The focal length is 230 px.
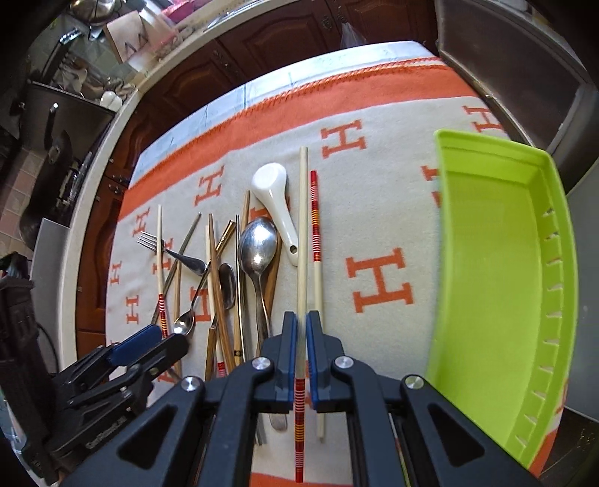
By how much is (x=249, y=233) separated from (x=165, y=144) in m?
0.371

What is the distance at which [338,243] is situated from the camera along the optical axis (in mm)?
186

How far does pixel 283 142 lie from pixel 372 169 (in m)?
0.111

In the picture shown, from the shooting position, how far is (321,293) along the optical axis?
0.592 feet

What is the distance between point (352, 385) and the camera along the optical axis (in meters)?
0.067

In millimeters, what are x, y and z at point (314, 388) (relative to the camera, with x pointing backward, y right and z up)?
(-70, 5, -45)

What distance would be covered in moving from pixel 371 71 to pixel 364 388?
0.348m

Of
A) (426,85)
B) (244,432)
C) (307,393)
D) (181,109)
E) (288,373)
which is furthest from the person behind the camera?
(181,109)

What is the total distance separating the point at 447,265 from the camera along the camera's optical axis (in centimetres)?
11.0

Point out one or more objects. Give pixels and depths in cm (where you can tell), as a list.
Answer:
- white ceramic spoon [275,198]: 20.3 cm
- green tray [498,284]
- large steel spoon [258,247]: 20.0 cm

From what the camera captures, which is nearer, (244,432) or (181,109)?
(244,432)

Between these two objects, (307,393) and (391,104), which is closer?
(307,393)

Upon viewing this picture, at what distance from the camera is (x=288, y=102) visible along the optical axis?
0.259 m

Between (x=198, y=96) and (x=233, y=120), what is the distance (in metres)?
0.598

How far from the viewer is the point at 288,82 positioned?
0.927 feet

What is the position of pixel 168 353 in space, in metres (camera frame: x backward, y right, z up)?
(-0.129, -0.091, -0.066)

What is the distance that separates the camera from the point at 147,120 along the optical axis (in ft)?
1.888

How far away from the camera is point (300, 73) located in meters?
0.281
